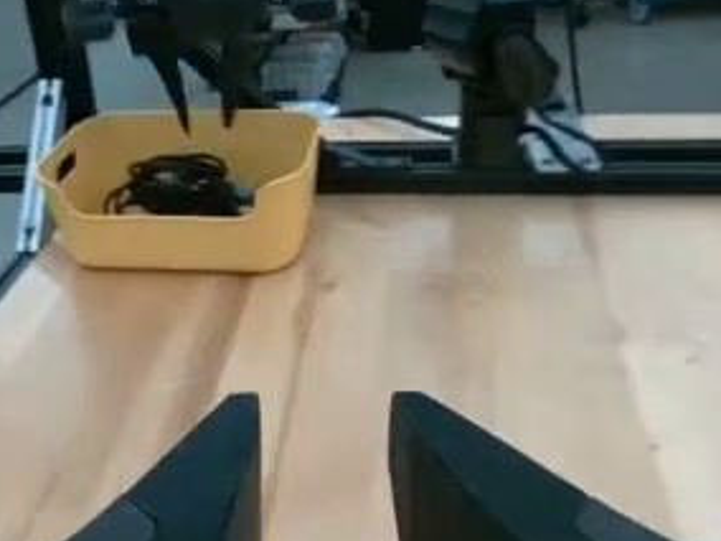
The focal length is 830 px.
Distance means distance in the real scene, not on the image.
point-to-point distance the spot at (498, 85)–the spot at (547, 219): 11 centimeters
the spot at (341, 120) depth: 83 centimeters
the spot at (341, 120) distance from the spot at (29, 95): 283 centimeters
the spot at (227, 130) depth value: 64 centimeters
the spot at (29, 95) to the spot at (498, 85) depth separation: 260 centimeters
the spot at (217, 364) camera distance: 49 centimeters
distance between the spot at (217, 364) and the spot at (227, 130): 22 centimeters
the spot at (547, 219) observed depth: 64 centimeters
